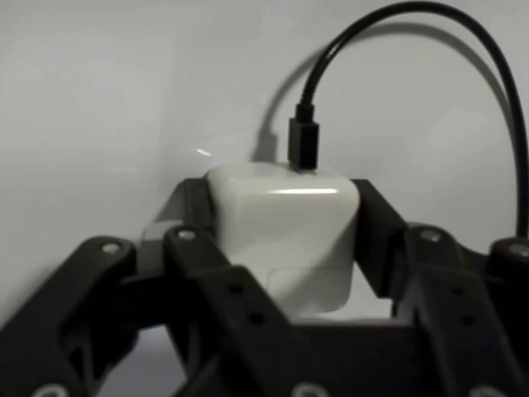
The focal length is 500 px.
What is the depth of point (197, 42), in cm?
16.2
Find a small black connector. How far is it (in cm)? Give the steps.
Pixel: (303, 143)
Endpoints: (302, 170), (305, 107)
Size in the image = √((305 - 302)² + (170 - 107)²) = 63 px
True size ≈ 2.1 cm
Distance from the camera = focal length · true size / size in the image = 500 · 2.1 / 63 = 16.7 cm
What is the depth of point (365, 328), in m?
0.10
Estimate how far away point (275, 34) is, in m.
0.17
